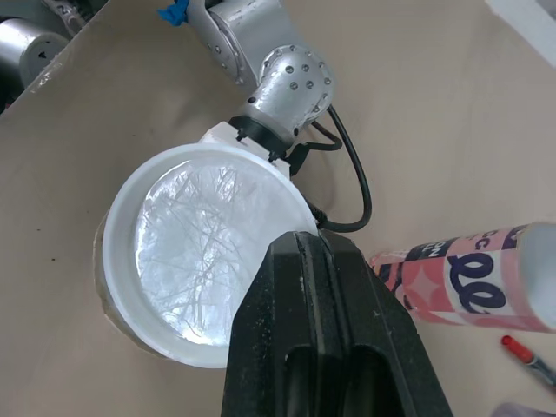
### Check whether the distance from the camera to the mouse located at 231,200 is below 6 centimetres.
This photo doesn't show any mouse.

